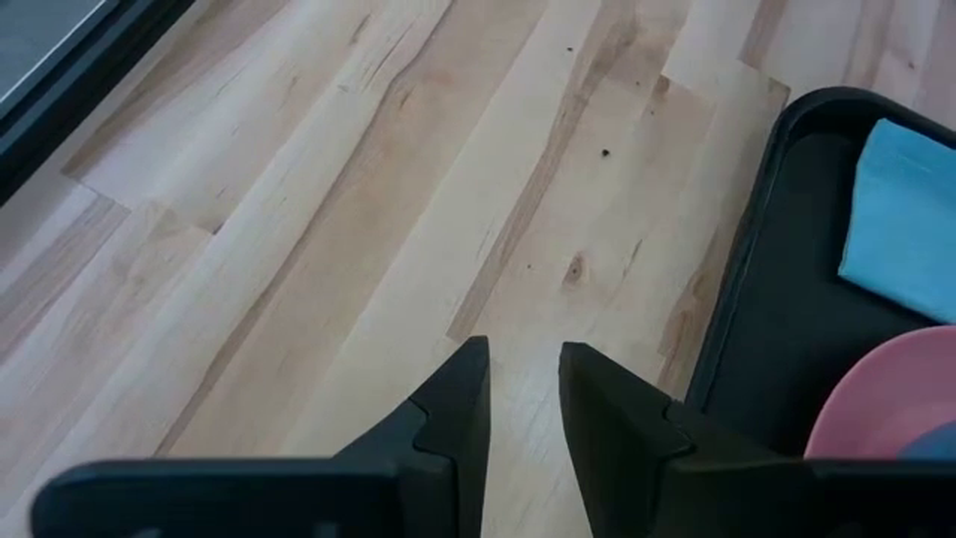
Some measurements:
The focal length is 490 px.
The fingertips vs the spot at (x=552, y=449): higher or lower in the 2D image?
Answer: higher
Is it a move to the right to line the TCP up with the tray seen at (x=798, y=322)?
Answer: yes
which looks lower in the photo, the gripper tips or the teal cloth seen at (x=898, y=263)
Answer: the gripper tips
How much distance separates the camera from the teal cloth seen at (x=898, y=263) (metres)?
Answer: roughly 0.298 m
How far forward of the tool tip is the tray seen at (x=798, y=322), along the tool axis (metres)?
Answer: roughly 0.166 m
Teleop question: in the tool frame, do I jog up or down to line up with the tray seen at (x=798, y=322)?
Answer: down
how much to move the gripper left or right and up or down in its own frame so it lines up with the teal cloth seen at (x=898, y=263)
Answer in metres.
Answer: 0.249 m to the right / 0.039 m down
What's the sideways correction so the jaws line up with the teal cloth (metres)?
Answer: 0.249 m to the right
